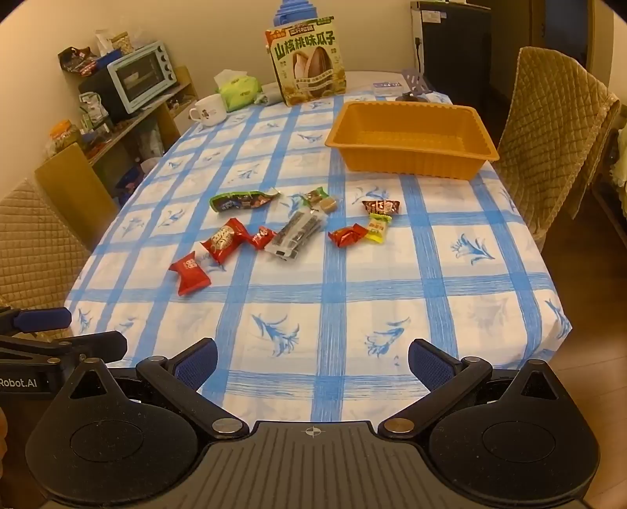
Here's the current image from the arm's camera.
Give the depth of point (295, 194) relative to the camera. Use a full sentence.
In camera coordinates, point (295, 194) has a depth of 46.8 centimetres.
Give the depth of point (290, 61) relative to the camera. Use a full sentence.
In camera coordinates, point (290, 61) has a depth of 64.4 centimetres.
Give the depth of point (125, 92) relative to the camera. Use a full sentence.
In camera coordinates, point (125, 92) has a depth of 97.2 centimetres.
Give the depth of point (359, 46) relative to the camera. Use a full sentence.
In camera coordinates, point (359, 46) has a depth of 111.1 centimetres.
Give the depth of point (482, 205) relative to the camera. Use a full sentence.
In camera coordinates, point (482, 205) has a depth of 38.5 centimetres.
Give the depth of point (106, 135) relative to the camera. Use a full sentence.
In camera coordinates, point (106, 135) has a depth of 93.4 centimetres.
